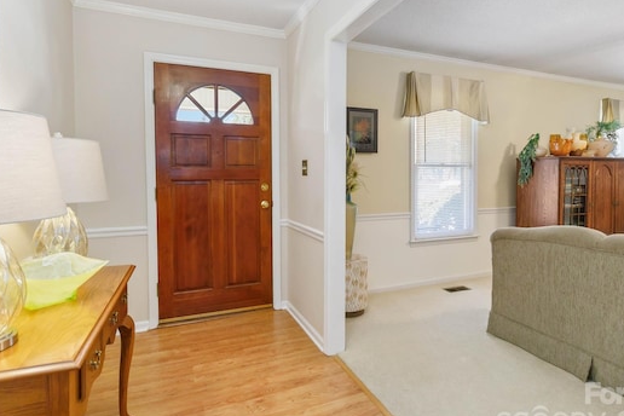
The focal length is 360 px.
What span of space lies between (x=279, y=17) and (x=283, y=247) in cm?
195

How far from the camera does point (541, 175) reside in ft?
12.7

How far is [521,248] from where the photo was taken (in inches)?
94.7

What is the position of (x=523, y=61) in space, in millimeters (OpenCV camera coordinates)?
(2326, -1621, 3799)

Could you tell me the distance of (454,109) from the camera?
373 centimetres

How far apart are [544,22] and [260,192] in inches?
110

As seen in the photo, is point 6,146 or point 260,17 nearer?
point 6,146

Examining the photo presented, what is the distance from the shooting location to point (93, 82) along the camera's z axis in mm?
2674

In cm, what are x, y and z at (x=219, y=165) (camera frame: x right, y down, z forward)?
(-78, -37, 302)

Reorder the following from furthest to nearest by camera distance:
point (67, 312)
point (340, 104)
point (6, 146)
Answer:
point (340, 104) → point (67, 312) → point (6, 146)

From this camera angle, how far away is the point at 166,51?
9.28 ft

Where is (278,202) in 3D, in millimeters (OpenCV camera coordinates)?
(-296, -54, 3230)

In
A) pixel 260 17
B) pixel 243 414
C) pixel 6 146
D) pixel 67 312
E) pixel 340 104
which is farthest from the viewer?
pixel 260 17

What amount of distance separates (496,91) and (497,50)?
2.15 ft

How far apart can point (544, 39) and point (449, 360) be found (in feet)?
9.78

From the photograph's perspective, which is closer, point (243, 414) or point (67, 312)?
point (67, 312)

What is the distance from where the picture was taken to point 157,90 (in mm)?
2825

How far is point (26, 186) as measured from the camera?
84 centimetres

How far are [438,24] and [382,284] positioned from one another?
2485mm

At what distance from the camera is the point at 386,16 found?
2.78 metres

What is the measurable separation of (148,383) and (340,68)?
2.27 m

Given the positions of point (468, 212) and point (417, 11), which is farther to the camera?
point (468, 212)

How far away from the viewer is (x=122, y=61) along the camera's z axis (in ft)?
8.96
